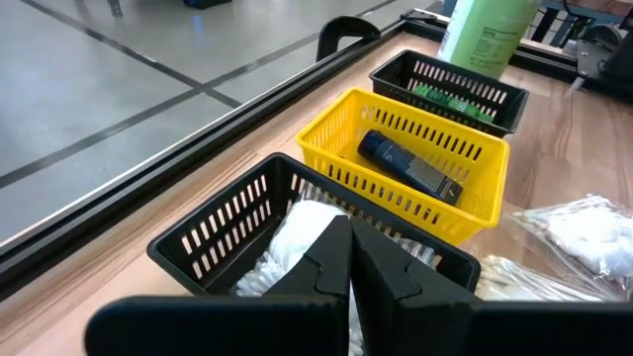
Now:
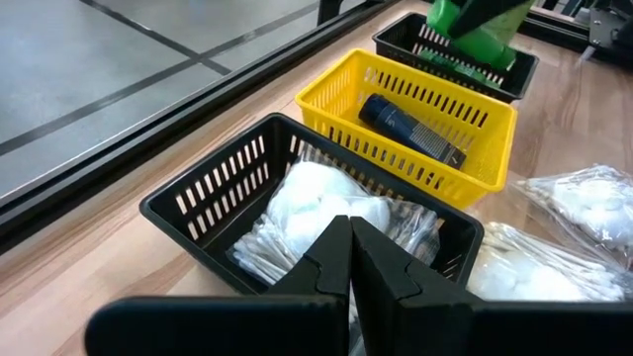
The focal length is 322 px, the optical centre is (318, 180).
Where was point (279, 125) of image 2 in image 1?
[280, 164]
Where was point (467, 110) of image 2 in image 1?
[462, 144]
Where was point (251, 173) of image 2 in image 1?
[254, 211]
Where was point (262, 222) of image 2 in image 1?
[265, 260]
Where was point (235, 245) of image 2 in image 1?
[238, 283]
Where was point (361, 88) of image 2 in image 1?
[359, 125]
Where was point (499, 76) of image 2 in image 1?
[493, 109]
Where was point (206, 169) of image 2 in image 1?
[211, 209]
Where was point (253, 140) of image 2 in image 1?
[256, 180]
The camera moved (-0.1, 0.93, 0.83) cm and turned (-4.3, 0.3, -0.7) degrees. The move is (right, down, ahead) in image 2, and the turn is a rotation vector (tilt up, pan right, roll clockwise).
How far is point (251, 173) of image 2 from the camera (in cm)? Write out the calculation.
Match in image 1: (254, 211)
Lens distortion: small
Without the rotation = (254, 211) rotated by (4.3, -0.3, 0.7) degrees = (252, 186)
Parallax in y = 186 - 173 = 13 px
Pixels from centre = 186 - 180 = 6 px
Depth = (focal length × move down - pixels from centre × move ahead) / parallax = (322 × 0.93 - 6 × 0.83) / 13 = (299.46 - 4.98) / 13 = 294.48 / 13 = 22.7 cm
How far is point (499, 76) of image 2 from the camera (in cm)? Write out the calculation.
Match in image 1: (493, 109)
Lens distortion: small
Without the rotation = (493, 109) rotated by (4.3, -0.3, 0.7) degrees = (495, 86)
Parallax in y = 86 - 76 = 10 px
Pixels from centre = 86 - 180 = -94 px
Depth = (focal length × move down - pixels from centre × move ahead) / parallax = (322 × 0.93 - (-94) × 0.83) / 10 = (299.46 - (-78.02)) / 10 = 377.48 / 10 = 37.7 cm
